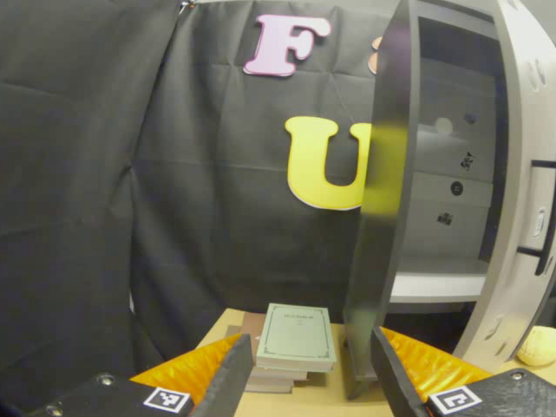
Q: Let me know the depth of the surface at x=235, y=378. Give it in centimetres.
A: Depth: 11 cm.
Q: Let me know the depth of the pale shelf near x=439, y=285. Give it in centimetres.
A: Depth: 46 cm.
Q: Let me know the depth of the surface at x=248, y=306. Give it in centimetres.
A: Depth: 92 cm.
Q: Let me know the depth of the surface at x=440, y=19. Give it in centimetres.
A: Depth: 34 cm.
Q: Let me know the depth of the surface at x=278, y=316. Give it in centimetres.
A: Depth: 69 cm.
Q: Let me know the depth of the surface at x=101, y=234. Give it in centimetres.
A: Depth: 71 cm.
